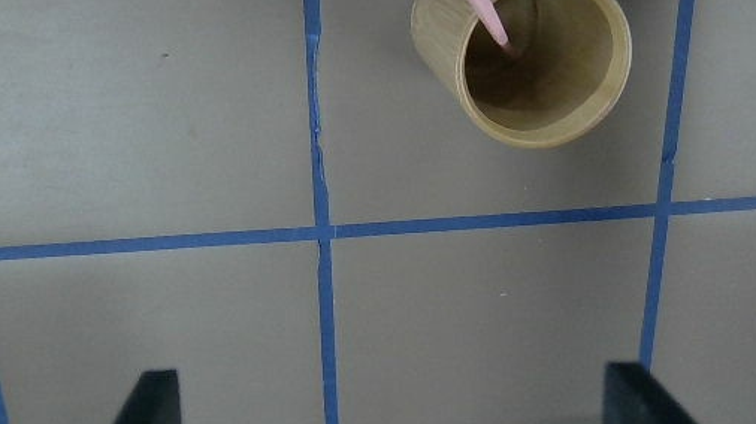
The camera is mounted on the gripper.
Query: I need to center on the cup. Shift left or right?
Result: right
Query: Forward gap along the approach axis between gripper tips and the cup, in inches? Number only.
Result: 8.6
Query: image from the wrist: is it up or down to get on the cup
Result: up
